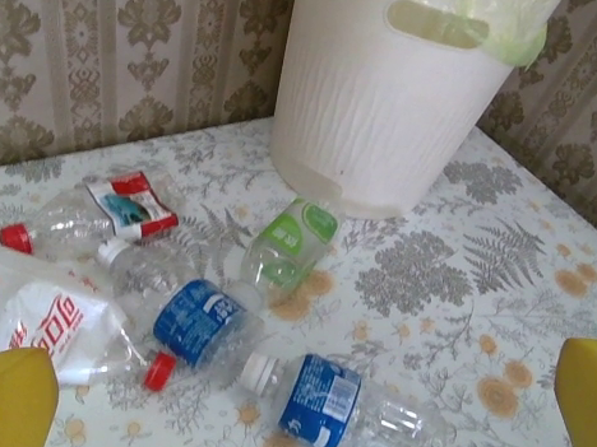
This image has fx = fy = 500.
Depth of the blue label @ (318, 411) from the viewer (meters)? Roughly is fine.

0.36 m

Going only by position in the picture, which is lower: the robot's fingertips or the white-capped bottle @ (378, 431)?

the white-capped bottle @ (378, 431)

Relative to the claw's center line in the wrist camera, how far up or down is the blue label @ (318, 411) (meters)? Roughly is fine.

0.23 m down

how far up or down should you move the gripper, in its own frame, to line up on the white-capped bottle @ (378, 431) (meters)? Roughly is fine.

0.26 m down

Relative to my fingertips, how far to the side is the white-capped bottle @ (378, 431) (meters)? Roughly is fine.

0.06 m to the right

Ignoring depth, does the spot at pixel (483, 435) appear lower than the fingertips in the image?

yes

